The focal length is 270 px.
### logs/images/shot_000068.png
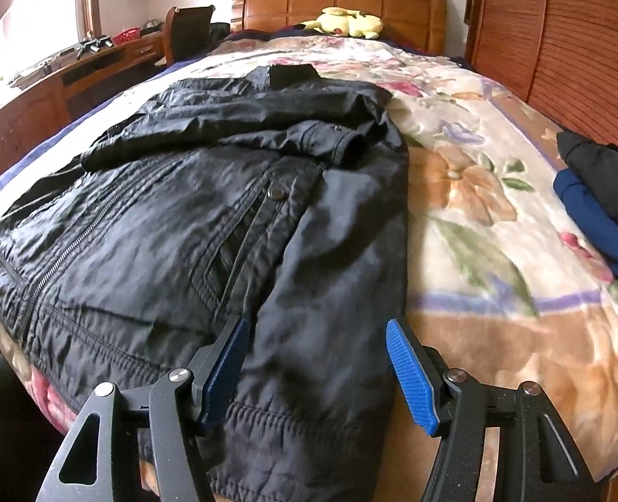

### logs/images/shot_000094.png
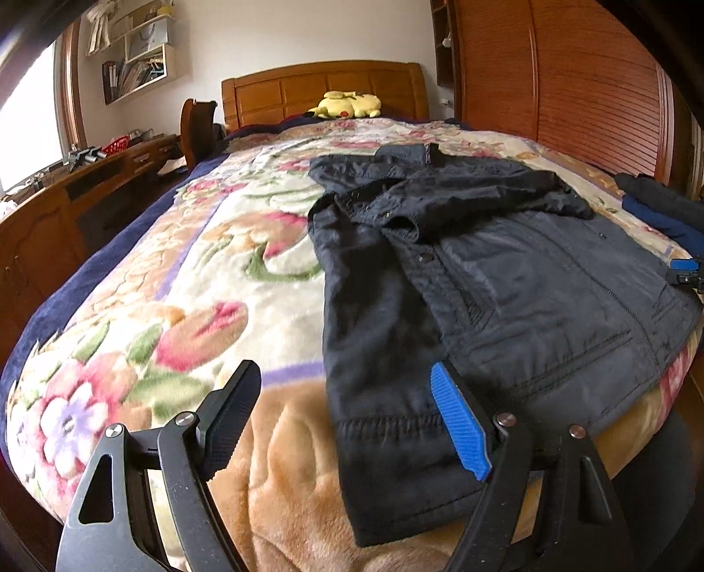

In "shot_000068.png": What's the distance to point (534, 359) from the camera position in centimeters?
About 12.5 cm from the camera.
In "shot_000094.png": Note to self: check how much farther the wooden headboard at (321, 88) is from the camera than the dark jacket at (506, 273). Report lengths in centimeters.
119.8 cm more distance.
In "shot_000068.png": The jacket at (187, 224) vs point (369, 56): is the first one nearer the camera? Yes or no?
Yes
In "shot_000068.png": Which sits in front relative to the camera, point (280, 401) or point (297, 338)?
Should be point (280, 401).
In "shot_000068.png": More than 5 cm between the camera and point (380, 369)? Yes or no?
Yes
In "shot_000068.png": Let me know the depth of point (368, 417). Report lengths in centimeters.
Somewhere near 10.8 cm.
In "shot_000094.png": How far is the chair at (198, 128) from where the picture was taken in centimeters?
Somewhere near 94.5 cm.
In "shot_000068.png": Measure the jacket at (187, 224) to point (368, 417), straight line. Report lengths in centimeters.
Straight line: 16.6 cm.
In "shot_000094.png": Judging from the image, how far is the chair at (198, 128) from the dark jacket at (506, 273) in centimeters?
Close to 135.0 cm.
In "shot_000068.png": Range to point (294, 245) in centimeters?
Depth: 18.4 cm.
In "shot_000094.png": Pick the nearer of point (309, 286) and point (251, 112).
Point (309, 286), by the look of it.
